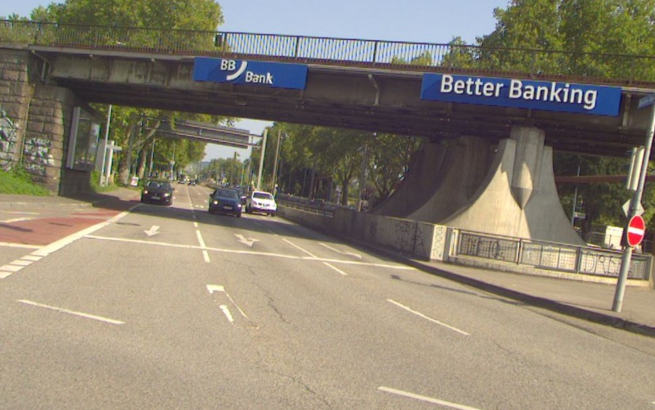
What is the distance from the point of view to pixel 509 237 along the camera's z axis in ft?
62.7

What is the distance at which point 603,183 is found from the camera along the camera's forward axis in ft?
149

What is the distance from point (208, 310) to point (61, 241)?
728 centimetres

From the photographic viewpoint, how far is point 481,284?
52.4 ft

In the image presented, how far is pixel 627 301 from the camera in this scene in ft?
50.3

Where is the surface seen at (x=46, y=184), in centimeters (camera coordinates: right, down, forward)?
(-1238, -88, 3104)

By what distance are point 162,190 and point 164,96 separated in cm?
1194

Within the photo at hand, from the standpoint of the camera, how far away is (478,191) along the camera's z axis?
89.2ft

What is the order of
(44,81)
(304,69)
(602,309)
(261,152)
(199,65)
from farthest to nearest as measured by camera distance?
(261,152) → (44,81) → (199,65) → (304,69) → (602,309)

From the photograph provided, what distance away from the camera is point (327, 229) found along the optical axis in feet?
114

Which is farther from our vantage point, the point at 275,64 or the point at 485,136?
the point at 485,136

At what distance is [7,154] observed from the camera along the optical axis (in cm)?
3147

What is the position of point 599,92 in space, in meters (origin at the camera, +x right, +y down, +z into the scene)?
(8.85, -3.52, 21.29)

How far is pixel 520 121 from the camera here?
76.9 feet

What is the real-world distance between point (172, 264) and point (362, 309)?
456cm

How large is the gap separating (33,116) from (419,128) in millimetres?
17699

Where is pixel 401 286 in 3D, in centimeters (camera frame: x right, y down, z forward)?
(159, 168, 1430)

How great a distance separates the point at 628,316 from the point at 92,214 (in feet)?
66.9

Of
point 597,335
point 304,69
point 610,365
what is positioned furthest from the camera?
point 304,69

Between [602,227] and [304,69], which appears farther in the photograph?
[602,227]

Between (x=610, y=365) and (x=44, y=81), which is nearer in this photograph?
(x=610, y=365)

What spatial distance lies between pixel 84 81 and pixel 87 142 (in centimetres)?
525

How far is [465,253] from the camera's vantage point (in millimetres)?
19706
